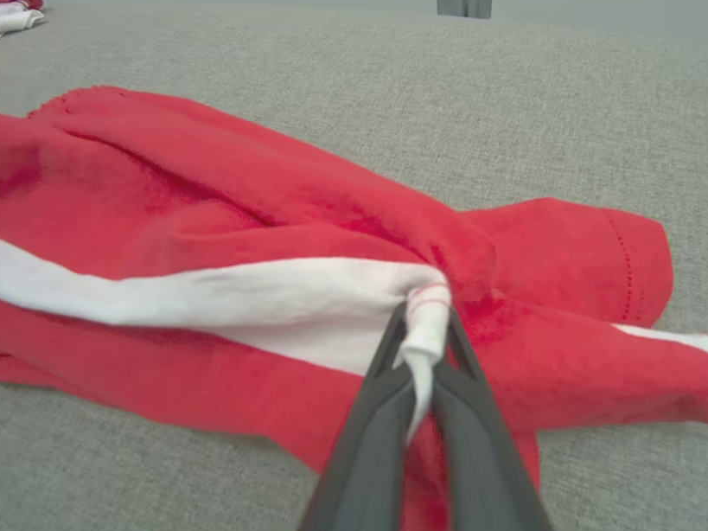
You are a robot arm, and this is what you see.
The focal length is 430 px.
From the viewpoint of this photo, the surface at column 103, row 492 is 149 mm away.
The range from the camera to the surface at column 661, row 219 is 162 mm.
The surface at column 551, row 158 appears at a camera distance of 193 mm.
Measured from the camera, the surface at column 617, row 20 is 503 mm away.
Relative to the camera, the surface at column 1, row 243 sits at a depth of 161 mm.
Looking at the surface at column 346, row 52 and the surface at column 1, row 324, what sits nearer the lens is the surface at column 1, row 324.
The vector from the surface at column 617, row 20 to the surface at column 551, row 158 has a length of 469 mm.
